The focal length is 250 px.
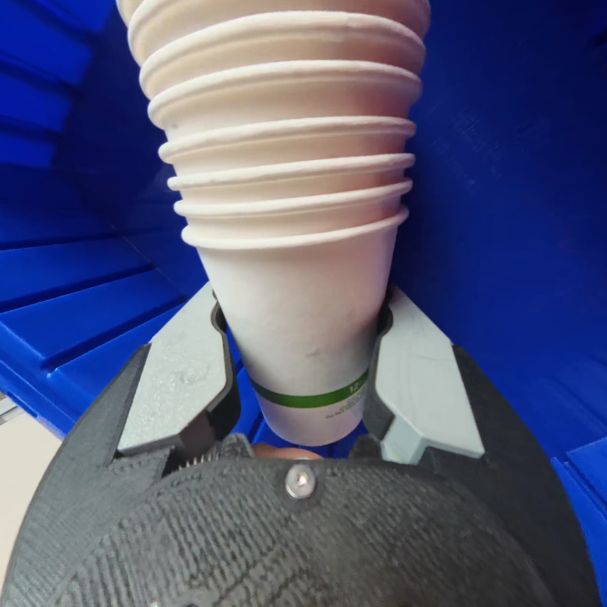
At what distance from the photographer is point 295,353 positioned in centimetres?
9.4

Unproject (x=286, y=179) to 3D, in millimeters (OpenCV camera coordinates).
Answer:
(-4, -31, 64)

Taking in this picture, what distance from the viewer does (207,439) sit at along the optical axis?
68mm

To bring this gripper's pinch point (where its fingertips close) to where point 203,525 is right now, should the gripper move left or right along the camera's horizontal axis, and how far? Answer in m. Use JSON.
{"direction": "left", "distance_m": 0.017}

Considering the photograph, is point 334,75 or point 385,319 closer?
point 334,75

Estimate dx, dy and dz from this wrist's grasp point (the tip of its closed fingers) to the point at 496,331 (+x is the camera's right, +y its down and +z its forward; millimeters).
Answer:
(117, 32, 2)

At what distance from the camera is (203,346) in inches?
3.42

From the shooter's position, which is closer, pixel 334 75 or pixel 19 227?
pixel 334 75

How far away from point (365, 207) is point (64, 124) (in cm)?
21.1

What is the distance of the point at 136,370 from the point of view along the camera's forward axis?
3.07 inches

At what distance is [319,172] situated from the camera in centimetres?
6.3

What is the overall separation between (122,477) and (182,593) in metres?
0.027

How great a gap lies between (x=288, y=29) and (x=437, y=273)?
134mm

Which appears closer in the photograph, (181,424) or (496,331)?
(181,424)

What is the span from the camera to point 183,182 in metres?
0.072

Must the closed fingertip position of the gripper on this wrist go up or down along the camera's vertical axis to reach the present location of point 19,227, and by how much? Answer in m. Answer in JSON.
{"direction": "up", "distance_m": 0.025}

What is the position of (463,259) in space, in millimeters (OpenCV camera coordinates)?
(91, -25, 144)

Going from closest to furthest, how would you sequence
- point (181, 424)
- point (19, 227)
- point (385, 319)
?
1. point (181, 424)
2. point (385, 319)
3. point (19, 227)

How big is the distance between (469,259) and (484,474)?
0.398 feet

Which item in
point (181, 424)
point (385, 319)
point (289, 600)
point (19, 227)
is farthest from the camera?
point (19, 227)

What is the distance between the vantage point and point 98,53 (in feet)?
0.477

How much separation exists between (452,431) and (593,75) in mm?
160

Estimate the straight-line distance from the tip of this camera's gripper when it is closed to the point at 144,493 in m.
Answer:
0.119

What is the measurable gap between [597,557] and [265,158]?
0.247m

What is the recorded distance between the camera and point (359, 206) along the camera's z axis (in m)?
0.070

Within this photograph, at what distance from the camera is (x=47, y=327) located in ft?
0.378

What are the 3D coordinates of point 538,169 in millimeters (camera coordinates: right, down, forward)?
(113, -64, 122)
